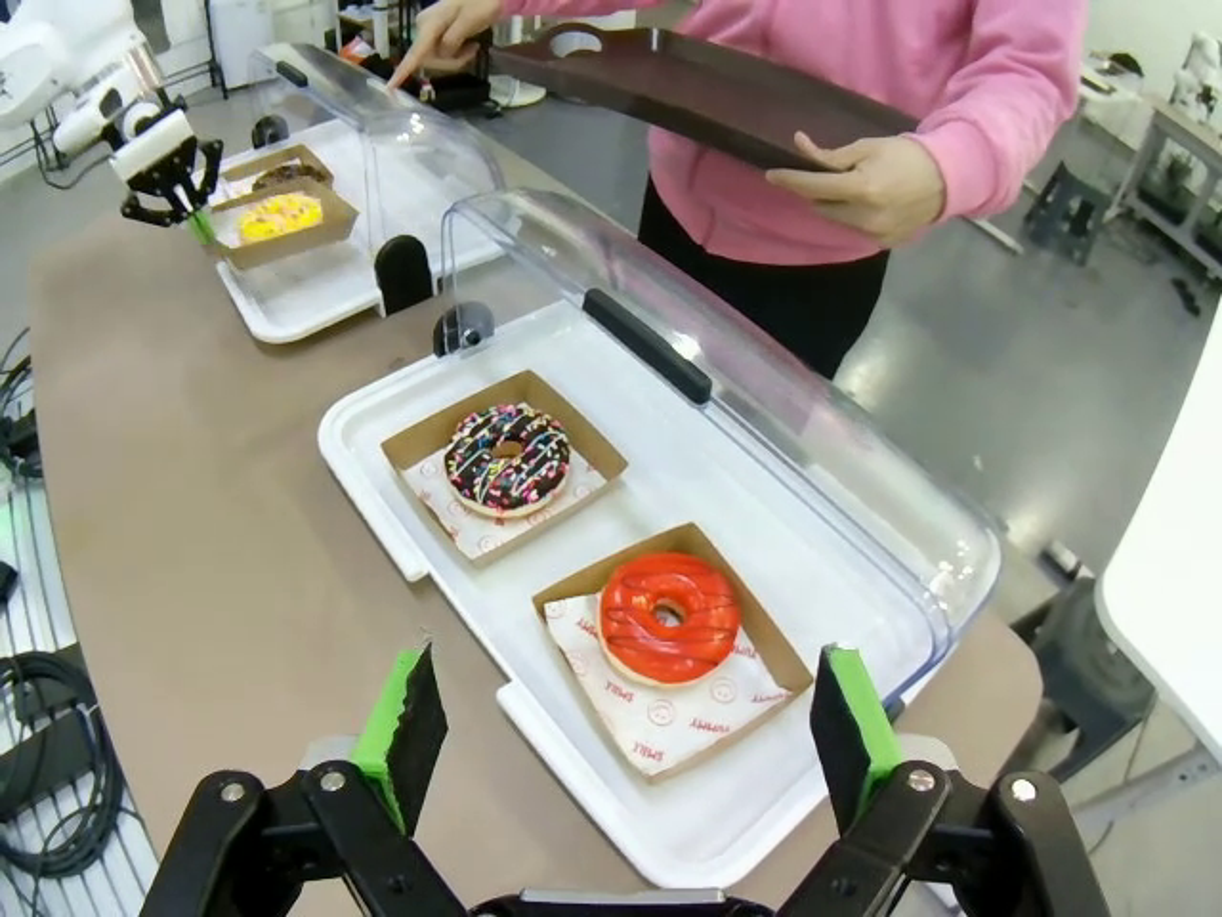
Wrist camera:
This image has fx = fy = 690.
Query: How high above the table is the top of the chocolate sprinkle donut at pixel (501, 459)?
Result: around 44mm
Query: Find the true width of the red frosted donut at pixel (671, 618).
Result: around 90mm
